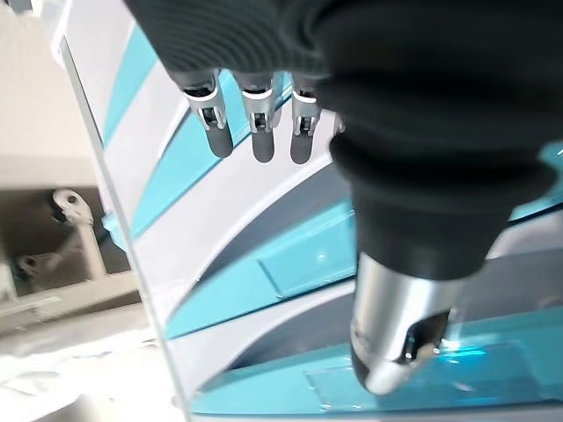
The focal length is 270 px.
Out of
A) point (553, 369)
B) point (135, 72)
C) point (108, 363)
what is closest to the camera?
point (553, 369)

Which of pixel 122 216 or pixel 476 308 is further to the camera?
pixel 122 216

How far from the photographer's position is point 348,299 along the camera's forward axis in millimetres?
126

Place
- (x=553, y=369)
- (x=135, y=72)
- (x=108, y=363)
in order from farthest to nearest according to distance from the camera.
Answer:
1. (x=108, y=363)
2. (x=135, y=72)
3. (x=553, y=369)

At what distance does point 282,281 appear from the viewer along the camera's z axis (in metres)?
0.15

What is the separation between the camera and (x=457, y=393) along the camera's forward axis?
101 mm

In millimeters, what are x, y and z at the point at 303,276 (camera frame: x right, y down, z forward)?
(13, 23, 139)

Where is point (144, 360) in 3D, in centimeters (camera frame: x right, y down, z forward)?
(-52.4, 50.8, 106.7)

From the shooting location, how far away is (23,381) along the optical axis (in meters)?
0.78

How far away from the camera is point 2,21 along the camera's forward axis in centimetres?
50.7

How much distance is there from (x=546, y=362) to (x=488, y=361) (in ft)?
0.05

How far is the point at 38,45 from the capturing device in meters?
0.57

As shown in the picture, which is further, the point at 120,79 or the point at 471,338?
the point at 120,79

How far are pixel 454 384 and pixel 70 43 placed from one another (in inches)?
17.89

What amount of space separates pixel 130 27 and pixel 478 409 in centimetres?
31.8

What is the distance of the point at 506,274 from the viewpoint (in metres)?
0.09

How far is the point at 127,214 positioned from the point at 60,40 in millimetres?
255

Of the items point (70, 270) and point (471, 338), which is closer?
point (471, 338)

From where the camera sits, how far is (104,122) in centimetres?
27.2

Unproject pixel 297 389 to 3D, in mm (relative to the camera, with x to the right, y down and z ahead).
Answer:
(11, 84, 144)

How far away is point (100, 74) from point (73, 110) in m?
0.64

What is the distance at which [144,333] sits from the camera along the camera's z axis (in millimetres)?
1030
